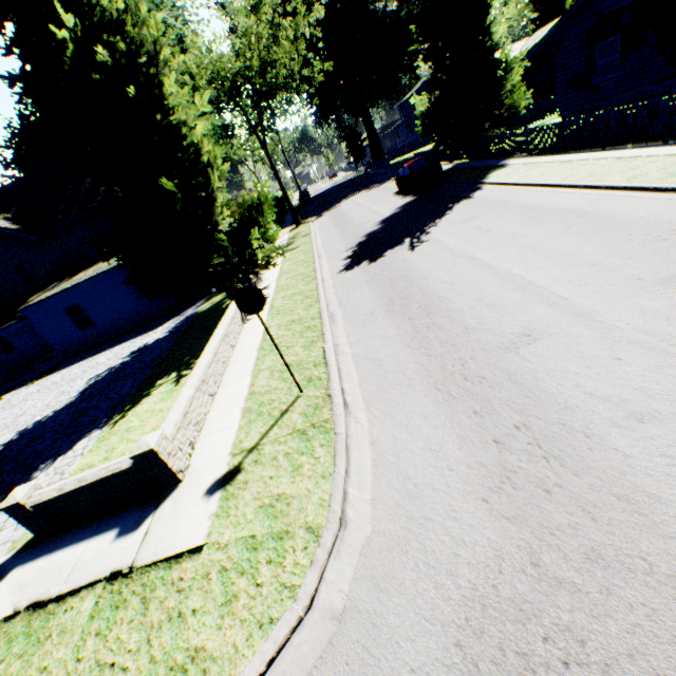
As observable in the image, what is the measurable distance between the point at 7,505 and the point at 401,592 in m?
6.47

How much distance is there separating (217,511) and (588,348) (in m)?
5.81

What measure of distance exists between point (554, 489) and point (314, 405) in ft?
12.4

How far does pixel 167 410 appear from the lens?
859cm

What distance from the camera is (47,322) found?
63.9 ft

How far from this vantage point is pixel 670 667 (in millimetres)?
2213

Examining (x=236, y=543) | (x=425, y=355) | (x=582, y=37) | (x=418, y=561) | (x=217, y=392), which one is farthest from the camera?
(x=582, y=37)

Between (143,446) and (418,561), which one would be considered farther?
(143,446)

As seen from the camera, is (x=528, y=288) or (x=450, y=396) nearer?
(x=450, y=396)

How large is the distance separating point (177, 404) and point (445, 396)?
5.01m

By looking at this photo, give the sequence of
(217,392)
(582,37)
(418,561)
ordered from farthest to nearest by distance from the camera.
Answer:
1. (582,37)
2. (217,392)
3. (418,561)

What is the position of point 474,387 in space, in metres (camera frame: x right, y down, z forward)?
(2.06, 0.74, 5.09)

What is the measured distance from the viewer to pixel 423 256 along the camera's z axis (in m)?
11.0

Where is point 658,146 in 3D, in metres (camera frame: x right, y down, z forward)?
(10.26, -6.14, 10.82)

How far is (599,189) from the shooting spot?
9953 millimetres

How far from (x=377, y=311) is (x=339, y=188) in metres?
49.6

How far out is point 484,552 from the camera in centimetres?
318

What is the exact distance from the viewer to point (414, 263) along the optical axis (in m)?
10.7

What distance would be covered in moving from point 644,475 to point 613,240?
234 inches

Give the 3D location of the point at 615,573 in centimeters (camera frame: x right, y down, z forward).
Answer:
(222, 188, 270)

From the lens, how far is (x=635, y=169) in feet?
32.3

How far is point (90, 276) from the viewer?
1866cm

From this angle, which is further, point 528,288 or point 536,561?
point 528,288
